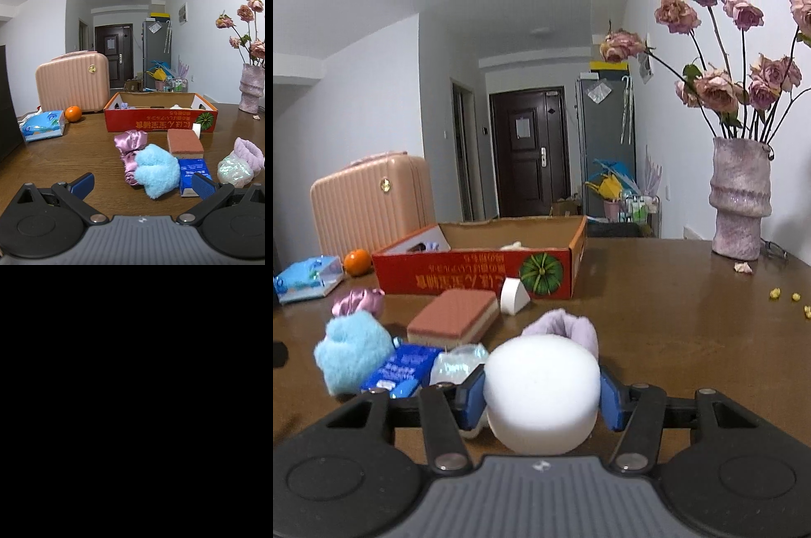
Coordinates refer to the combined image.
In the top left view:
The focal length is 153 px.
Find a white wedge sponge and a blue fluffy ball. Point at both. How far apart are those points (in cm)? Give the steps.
White wedge sponge: pixel (196, 129), depth ≈ 39.0 cm
Blue fluffy ball: pixel (156, 169), depth ≈ 23.0 cm
Gap in the image plane ≈ 14.0 cm
Depth gap = 39.0 − 23.0 = 16.0 cm
Total distance = √(gap in the image plane² + depth gap²) = √(14.0² + 16.0²) = 21.3 cm
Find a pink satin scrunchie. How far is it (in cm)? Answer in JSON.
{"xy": [130, 142], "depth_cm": 27.8}
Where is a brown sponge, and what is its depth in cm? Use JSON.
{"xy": [185, 144], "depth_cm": 31.6}
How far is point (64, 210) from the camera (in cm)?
5.9
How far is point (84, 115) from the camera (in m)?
0.57
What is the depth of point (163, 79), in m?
2.55
